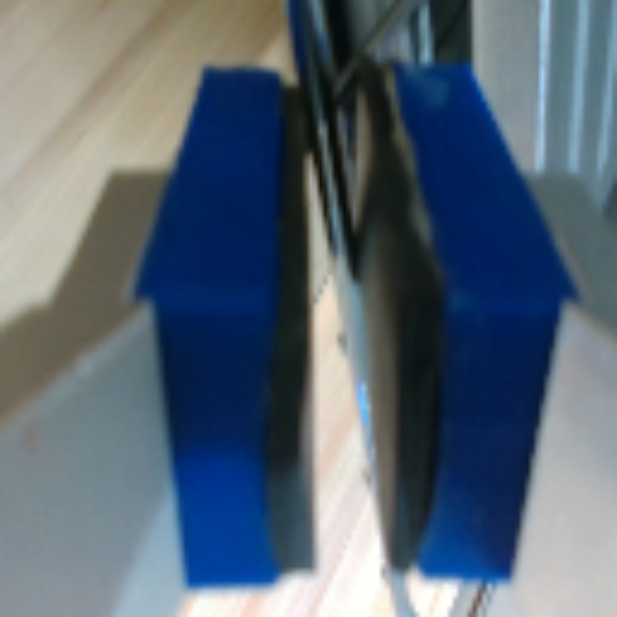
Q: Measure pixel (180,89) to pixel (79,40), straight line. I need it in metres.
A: Best guess: 0.031m.
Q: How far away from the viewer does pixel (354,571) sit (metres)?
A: Roughly 0.357m from the viewpoint.
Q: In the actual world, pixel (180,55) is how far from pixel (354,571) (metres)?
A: Approximately 0.263m.
